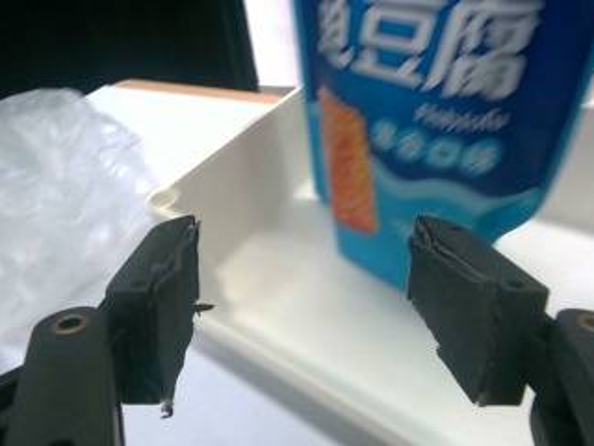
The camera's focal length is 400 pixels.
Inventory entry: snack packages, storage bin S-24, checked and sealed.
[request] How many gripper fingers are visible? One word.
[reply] Two
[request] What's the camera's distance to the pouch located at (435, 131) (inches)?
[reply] 7 inches
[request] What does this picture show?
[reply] A dark two-fingered gripper is in front of a white tray holding a blue package with white lettering, with clear crinkled plastic to the left.
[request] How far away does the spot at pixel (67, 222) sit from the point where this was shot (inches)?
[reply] 11 inches
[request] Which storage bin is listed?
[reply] Bin S-24
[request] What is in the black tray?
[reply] The tray is white, holding a blue package.
